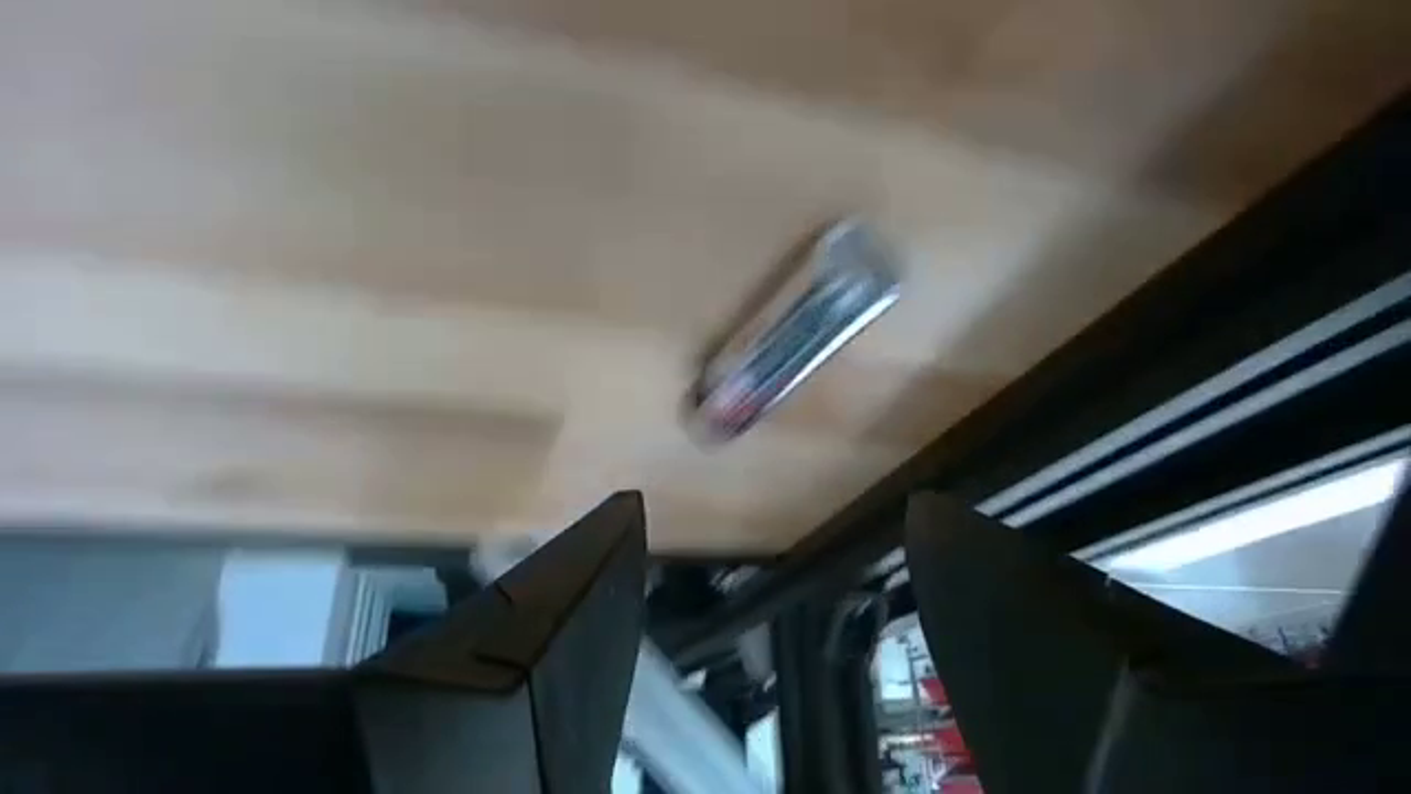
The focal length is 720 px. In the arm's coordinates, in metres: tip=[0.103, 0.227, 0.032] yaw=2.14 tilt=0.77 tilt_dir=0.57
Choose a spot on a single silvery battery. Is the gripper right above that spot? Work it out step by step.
Single silvery battery: pixel (794, 327)
Spot straight below the gripper: (781, 323)
Offset right in the image ≈ 0.003 m
Offset up in the image ≈ -0.002 m
Image right, in the arm's axes = (cos(yaw), sin(yaw)) = (cos(2.14), sin(2.14)) = (-0.539, 0.842)
Image up, in the arm's axes = (-sin(yaw), cos(yaw)) = (-0.842, -0.539)
Move = offset right × image right + offset up × image up = 0.003 × (-0.539, 0.842) + (-0.002) × (-0.842, -0.539) = (0.000, 0.004) m
Goal = tip + move = (0.103, 0.227) + (0.000, 0.004) = (0.103, 0.231) m
Length of the move = √(0.000² + 0.004²) = 0.004 m
Lined up (within 0.02 m)? 0.004 < 0.02, so yes
